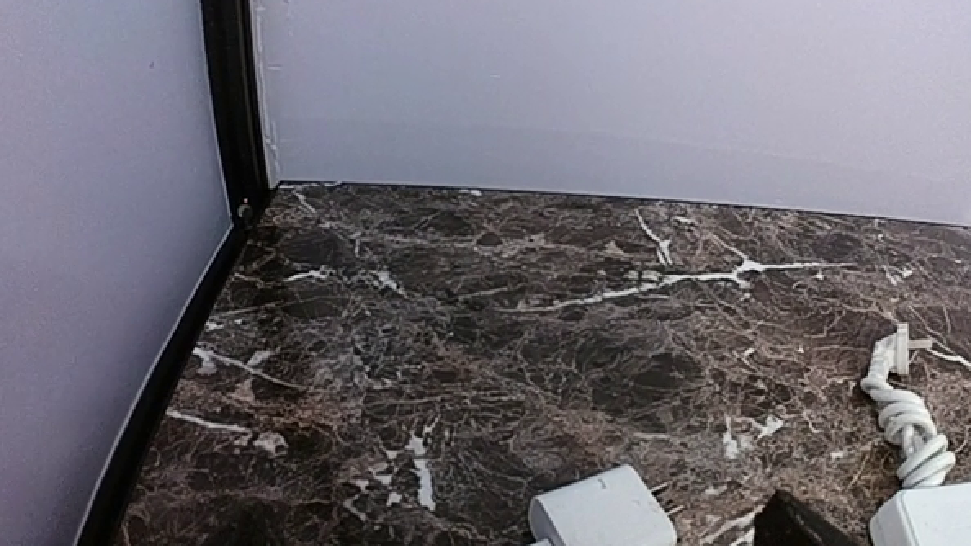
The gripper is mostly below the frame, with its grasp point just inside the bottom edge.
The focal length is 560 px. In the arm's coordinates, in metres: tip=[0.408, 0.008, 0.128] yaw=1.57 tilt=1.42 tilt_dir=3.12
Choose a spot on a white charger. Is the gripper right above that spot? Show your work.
White charger: pixel (599, 528)
Going straight down, the gripper lands: below the picture
Offset right in the picture ≈ 0.038 m
Offset up in the picture ≈ 0.050 m
Picture right, in the arm's axes = (cos(yaw), sin(yaw)) = (cos(1.57), sin(1.57)) = (0.001, 1.000)
Picture up, in the arm's axes = (-sin(yaw), cos(yaw)) = (-1.000, 0.001)
Move = offset right × picture right + offset up × picture up = 0.038 × (0.001, 1.000) + 0.050 × (-1.000, 0.001) = (-0.050, 0.038) m
Goal = tip + move = (0.408, 0.008) + (-0.050, 0.038) = (0.358, 0.046) m
Distance to move = √((-0.050)² + 0.038²) = 0.063 m
Lined up (within 0.02 m)? 0.063 ≥ 0.02, so no
